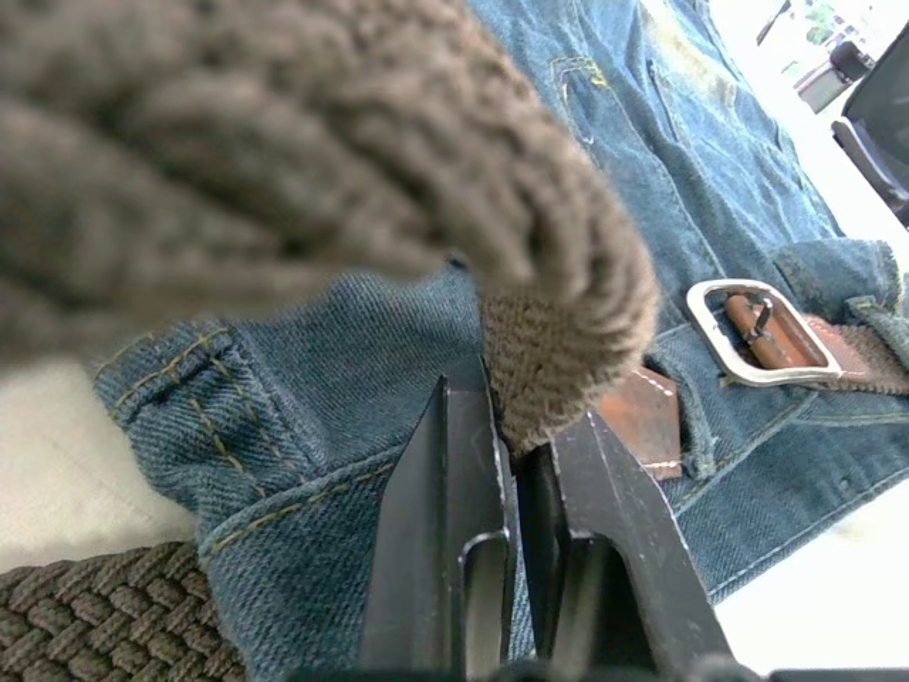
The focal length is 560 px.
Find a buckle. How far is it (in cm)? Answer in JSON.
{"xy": [781, 340], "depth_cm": 19.6}
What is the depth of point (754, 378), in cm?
17.6
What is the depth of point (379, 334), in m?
0.119
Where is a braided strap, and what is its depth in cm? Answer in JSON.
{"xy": [131, 614], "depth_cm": 8.4}
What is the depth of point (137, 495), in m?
0.091
